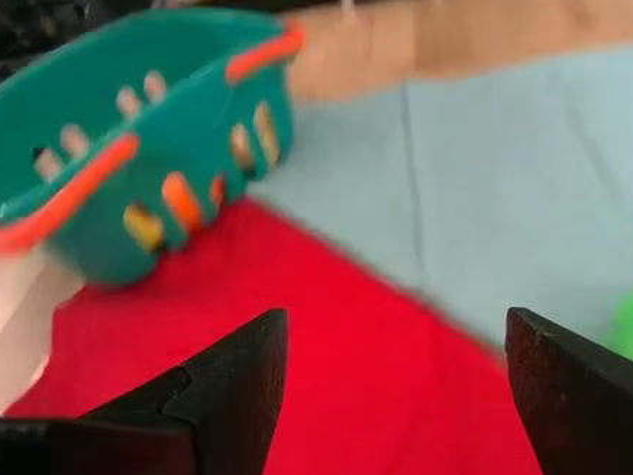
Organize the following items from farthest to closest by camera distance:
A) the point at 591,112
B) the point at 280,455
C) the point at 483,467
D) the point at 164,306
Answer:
the point at 591,112 → the point at 164,306 → the point at 280,455 → the point at 483,467

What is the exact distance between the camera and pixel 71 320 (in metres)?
0.296

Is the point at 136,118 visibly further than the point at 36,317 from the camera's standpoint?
No

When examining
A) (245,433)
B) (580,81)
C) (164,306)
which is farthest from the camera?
(580,81)

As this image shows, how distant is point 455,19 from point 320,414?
0.420 metres

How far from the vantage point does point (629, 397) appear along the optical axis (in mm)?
61

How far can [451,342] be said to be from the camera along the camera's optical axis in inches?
8.46

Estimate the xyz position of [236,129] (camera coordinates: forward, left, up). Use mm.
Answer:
(307, 50, 68)

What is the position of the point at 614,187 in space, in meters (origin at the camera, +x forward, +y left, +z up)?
(0.258, -0.173, 0.029)

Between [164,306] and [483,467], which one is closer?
[483,467]

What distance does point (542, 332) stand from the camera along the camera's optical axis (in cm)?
8.6

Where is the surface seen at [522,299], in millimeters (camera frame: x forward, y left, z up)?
(222, -101, -30)

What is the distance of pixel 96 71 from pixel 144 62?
0.037m

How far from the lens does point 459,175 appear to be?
30.1 centimetres

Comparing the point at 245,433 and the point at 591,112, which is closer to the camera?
the point at 245,433

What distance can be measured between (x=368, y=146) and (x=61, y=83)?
0.759 feet

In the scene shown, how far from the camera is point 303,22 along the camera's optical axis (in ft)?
1.853

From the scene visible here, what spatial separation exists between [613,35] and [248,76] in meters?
0.308

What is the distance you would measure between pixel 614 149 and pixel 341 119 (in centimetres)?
20.2

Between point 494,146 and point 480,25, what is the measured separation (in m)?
0.203

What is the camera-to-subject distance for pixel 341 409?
0.686 ft

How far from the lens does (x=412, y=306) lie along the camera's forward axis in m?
0.235

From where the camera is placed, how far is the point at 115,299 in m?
0.300
